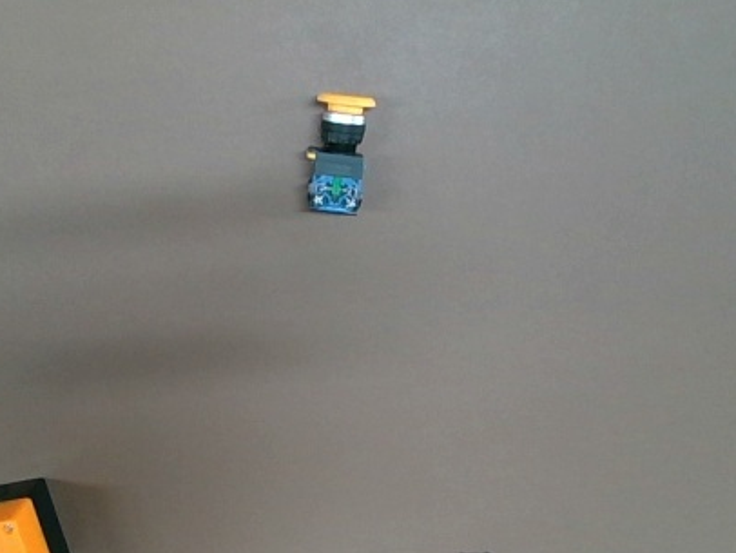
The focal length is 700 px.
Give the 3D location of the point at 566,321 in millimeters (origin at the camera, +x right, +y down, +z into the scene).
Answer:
(146, 34, 536)

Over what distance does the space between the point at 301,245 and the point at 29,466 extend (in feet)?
0.914

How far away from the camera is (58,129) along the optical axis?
469 mm

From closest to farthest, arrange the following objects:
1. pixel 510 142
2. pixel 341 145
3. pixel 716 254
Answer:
1. pixel 341 145
2. pixel 510 142
3. pixel 716 254

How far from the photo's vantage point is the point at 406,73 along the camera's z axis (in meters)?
0.484

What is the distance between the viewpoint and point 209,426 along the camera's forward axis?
0.529 m

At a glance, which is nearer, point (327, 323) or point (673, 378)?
point (327, 323)

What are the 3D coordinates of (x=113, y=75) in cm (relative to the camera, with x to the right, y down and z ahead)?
(-17.2, -13.6, 46.5)

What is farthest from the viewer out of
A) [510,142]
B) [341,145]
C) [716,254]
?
[716,254]

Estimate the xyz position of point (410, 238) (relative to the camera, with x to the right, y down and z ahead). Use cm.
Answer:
(2.9, -2.7, 51.0)

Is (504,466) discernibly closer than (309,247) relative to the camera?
No

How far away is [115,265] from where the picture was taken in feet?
1.619

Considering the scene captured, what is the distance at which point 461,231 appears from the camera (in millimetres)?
513

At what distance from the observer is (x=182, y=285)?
50.2cm

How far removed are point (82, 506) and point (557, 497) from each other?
0.382m

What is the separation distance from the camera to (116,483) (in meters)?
0.532

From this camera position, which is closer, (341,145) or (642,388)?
(341,145)

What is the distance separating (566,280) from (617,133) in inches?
4.22

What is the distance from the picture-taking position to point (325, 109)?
48.2 centimetres

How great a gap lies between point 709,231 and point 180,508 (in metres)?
0.451

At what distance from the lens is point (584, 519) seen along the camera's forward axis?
57.7cm

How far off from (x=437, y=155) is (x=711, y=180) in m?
0.195

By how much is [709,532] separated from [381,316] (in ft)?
1.087
